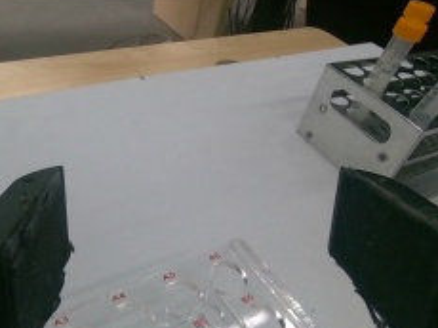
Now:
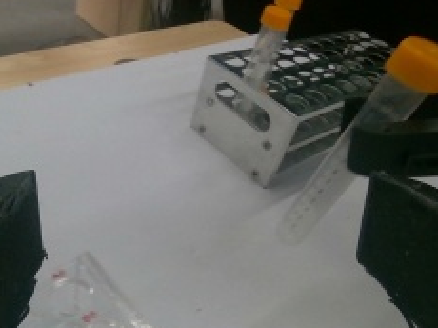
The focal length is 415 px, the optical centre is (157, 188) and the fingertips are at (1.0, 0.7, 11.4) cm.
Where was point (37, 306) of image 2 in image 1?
[198, 282]
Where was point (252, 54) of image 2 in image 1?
[375, 64]
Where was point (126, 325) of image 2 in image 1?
[281, 310]
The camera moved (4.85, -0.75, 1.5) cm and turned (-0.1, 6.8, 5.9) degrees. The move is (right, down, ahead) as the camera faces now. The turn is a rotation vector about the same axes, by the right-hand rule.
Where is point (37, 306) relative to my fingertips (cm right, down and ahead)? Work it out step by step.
Match in image 1: (198, 282)
Lens distortion: small
Corrected for the turn = (198, 282) rotated by (0.1, -6.8, -5.9) degrees = (158, 279)
Disparity in x = 158 - 37 = 121 px
Pixels from centre = 158 - 157 = 1 px
Depth = (focal length · move right - pixels from centre · move ahead) / disparity = (415 · 4.85 - 1 · 1.5) / 121 = (2012.75 - 1.5) / 121 = 2011.25 / 121 = 16.6 cm
Right of the camera = (x - centre x) · depth / focal length = (37 - 157) · 16.6 / 415 = -4.8 cm
Down from the camera = (y - centre y) · depth / focal length = (306 - 188) · 16.6 / 415 = 4.7 cm
From the fingertips = (right, down, depth) - fingertips = (-4.8, 4.7, 16.6) - (1.0, 0.7, 11.4) = (-5.8, 4.0, 5.2) cm
If I closed now, would that point be between the fingertips? no
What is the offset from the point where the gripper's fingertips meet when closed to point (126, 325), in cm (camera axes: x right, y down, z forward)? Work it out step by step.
Match in image 1: (281, 310)
Lens distortion: small
Corrected for the turn = (281, 310) rotated by (0.1, -6.8, -5.9) degrees = (240, 295)
Disparity in x = 240 - 126 = 114 px
Pixels from centre = 240 - 157 = 83 px
Depth = (focal length · move right - pixels from centre · move ahead) / disparity = (415 · 4.85 - 83 · 1.5) / 114 = (2012.75 - 124.5) / 114 = 1888.25 / 114 = 16.6 cm
Right of the camera = (x - centre x) · depth / focal length = (126 - 157) · 16.6 / 415 = -1.2 cm
Down from the camera = (y - centre y) · depth / focal length = (325 - 188) · 16.6 / 415 = 5.5 cm
From the fingertips = (right, down, depth) - fingertips = (-1.2, 5.5, 16.6) - (1.0, 0.7, 11.4) = (-2.2, 4.8, 5.2) cm
If I closed now, would that point be between the fingertips? no
